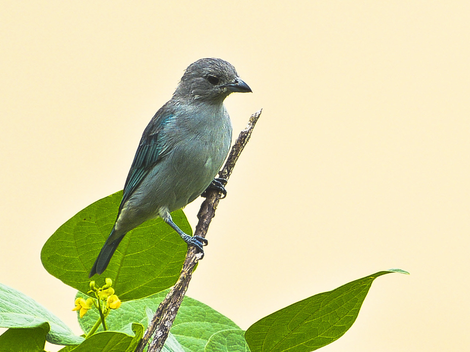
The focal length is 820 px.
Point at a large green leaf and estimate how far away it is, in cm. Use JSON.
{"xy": [130, 258], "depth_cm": 45.6}
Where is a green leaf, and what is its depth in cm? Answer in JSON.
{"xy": [182, 326], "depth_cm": 47.8}
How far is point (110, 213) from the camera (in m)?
0.45
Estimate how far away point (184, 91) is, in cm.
64.9
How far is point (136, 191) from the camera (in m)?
0.64
